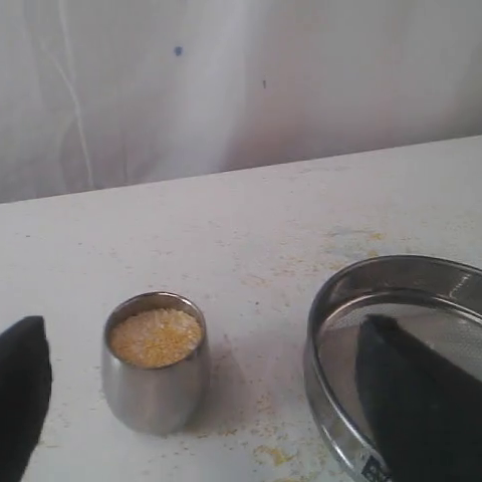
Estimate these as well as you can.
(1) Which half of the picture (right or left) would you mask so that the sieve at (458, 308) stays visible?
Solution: left
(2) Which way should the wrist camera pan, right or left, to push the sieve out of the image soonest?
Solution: left
